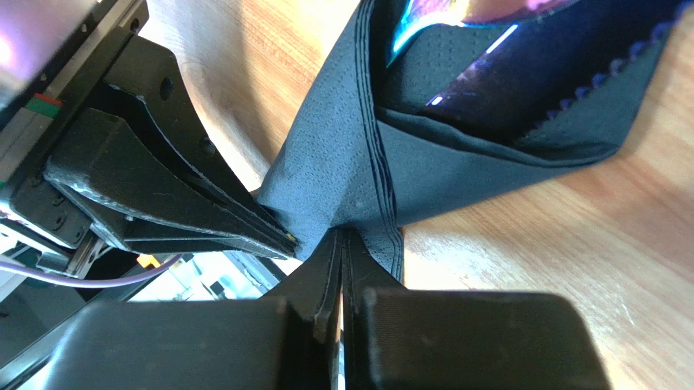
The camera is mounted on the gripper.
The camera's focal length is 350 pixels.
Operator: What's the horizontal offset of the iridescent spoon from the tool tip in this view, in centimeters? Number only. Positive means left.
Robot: -2.2
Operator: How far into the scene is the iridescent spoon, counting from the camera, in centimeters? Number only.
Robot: 6.8
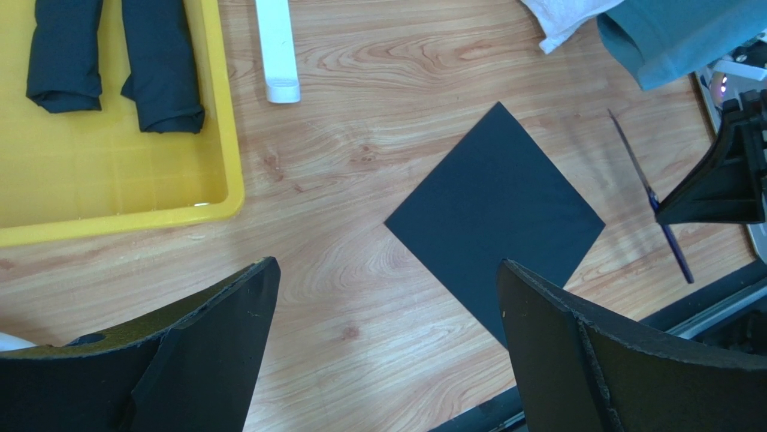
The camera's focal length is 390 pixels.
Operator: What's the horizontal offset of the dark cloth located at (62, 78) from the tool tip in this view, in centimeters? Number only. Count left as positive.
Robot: 24.2
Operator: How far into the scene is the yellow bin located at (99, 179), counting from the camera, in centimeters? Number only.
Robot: 31.2
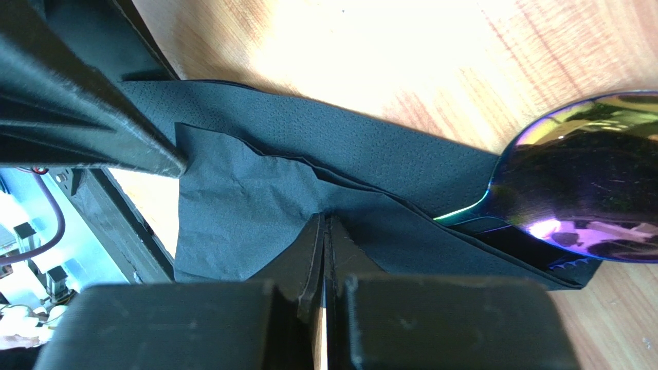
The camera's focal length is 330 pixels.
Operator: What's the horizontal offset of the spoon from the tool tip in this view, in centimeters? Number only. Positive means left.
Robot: -6.3
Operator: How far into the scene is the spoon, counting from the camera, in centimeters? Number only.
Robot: 8.2
